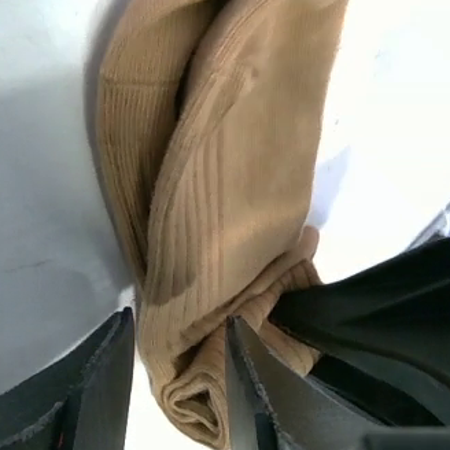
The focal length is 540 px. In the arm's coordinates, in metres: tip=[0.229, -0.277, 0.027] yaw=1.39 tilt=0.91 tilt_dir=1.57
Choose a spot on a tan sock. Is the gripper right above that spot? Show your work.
Tan sock: pixel (239, 14)
Going straight down, the gripper lands at: (143, 302)
Error right in the image ≈ 0.026 m
Error up in the image ≈ 0.075 m
Image right, in the arm's axes = (cos(yaw), sin(yaw)) = (cos(1.39), sin(1.39)) = (0.180, 0.984)
Image up, in the arm's axes = (-sin(yaw), cos(yaw)) = (-0.984, 0.180)
Move = error right × image right + error up × image up = 0.026 × (0.180, 0.984) + 0.075 × (-0.984, 0.180) = (-0.069, 0.039) m
Goal = tip + move = (0.229, -0.277) + (-0.069, 0.039) = (0.160, -0.238) m
Distance to move = √((-0.069)² + 0.039²) = 0.079 m
Lined up (within 0.02 m)? 0.079 ≥ 0.02, so no
